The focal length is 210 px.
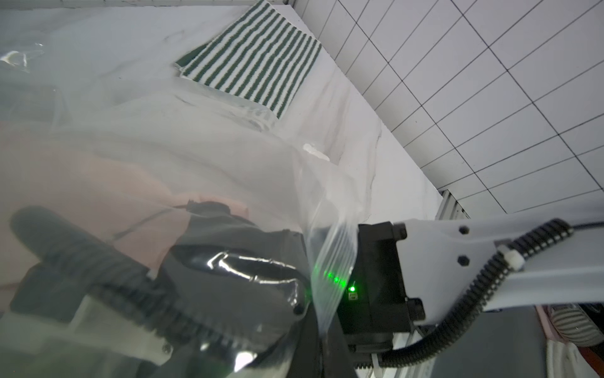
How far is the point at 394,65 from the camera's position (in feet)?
1.858

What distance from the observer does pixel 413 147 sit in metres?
0.639

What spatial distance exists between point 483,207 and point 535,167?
5.79 inches

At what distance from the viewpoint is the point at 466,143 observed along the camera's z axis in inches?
21.66

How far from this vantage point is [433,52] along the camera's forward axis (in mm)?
502

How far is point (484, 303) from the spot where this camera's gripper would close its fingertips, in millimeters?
97

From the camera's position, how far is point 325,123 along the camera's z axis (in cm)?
49.4

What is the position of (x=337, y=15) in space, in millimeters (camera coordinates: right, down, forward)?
(77, -455, 592)

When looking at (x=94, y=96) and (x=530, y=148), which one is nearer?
(x=94, y=96)

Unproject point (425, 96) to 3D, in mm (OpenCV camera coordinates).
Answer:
(301, -228, 556)

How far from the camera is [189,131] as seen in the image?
0.325 m

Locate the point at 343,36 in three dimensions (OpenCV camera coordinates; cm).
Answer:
(9.6, -41.2, 61.0)

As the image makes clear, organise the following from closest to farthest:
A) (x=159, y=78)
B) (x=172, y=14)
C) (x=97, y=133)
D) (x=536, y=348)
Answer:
(x=97, y=133)
(x=159, y=78)
(x=172, y=14)
(x=536, y=348)

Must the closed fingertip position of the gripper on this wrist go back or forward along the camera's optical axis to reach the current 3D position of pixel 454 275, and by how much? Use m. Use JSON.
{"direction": "forward", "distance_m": 0.033}

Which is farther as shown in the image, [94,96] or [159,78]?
[159,78]

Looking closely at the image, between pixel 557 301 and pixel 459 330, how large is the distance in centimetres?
5.0

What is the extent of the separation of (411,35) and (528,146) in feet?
1.179

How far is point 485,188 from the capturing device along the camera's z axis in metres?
0.571

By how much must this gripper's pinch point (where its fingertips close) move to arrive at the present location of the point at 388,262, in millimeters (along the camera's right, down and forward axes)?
(53, -4, 49)

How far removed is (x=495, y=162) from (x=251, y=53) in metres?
0.634

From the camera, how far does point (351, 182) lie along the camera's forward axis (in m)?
0.456

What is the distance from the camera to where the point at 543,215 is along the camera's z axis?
123 mm

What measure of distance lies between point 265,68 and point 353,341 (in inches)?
19.24

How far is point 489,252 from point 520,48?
514 mm

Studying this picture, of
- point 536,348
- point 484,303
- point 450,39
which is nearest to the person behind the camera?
point 484,303

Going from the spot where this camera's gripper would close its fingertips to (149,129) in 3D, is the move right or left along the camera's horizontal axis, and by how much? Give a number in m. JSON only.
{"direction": "left", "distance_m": 0.229}

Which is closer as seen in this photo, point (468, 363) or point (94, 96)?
point (94, 96)
